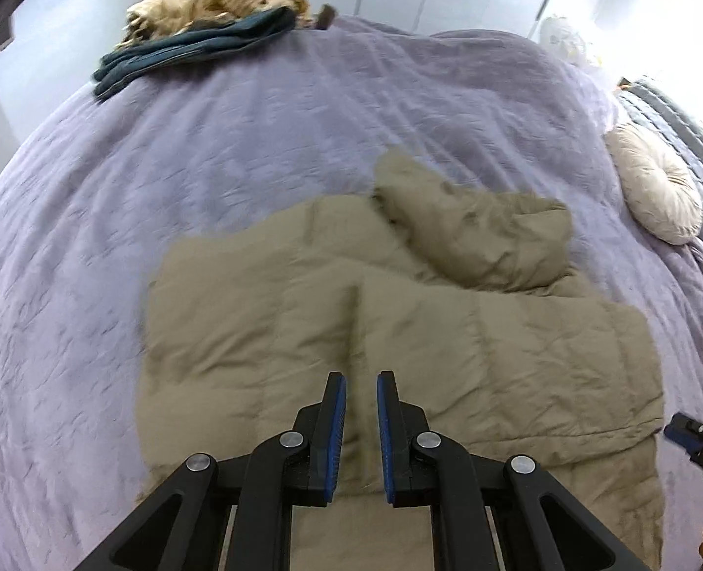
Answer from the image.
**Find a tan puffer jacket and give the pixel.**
(x=508, y=360)

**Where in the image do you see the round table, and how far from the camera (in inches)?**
no round table visible

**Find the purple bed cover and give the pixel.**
(x=211, y=162)

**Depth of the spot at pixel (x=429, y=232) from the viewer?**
roughly 9.6 in

